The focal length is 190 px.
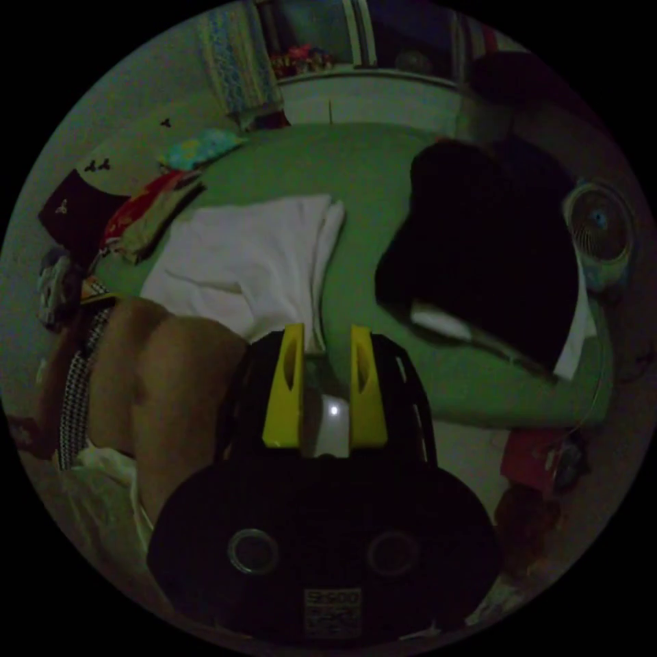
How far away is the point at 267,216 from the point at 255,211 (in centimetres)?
4.9

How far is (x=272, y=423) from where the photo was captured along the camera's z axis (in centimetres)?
6.5

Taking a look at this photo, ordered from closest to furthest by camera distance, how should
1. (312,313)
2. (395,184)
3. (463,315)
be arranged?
(463,315) → (312,313) → (395,184)

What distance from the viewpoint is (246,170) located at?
51.7 cm

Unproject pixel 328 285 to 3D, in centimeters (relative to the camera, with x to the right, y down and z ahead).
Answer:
(-0.4, -7.1, 27.1)

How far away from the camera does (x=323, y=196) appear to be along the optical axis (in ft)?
1.13

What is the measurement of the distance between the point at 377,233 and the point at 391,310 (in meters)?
0.15

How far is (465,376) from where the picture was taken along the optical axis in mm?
211

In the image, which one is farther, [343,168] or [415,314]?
[343,168]

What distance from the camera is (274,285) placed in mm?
280

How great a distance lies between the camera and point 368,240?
28.8cm

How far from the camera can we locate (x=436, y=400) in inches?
8.80

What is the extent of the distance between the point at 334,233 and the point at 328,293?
0.12 metres

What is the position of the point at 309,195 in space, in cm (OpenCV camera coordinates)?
(-4.8, -30.9, 36.2)

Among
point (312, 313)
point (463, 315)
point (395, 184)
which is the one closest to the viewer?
point (463, 315)

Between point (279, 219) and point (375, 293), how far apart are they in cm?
25.5

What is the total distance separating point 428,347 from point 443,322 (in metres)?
0.05

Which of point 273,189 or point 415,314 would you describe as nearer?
point 415,314

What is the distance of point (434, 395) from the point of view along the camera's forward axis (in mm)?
223

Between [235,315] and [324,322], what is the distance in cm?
14.6

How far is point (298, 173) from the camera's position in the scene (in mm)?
426

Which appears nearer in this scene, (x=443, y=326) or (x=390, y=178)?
(x=443, y=326)

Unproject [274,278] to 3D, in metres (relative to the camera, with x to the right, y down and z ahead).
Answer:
(-0.087, -0.086, 0.283)
